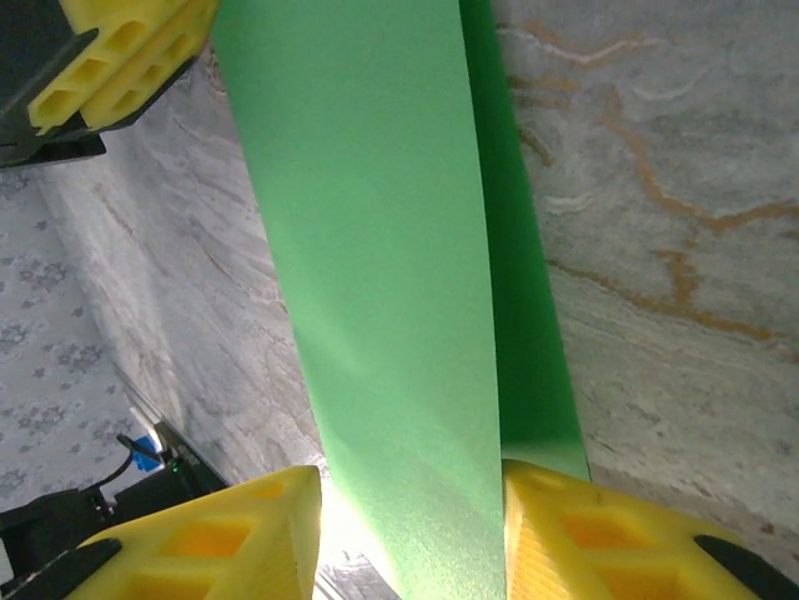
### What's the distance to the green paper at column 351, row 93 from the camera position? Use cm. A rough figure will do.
11 centimeters

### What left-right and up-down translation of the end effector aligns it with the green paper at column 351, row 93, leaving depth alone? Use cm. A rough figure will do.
1 centimeter to the left, 7 centimeters up

